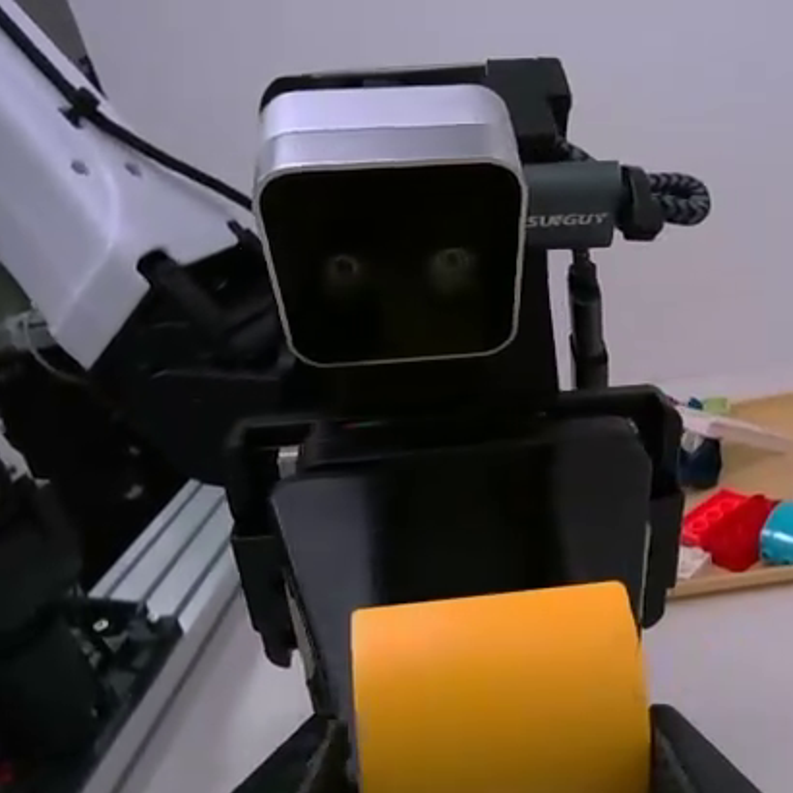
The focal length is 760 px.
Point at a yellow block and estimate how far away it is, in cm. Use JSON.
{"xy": [501, 726], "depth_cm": 7.9}
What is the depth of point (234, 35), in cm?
66.8
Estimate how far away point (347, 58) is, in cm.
67.5
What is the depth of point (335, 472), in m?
0.147
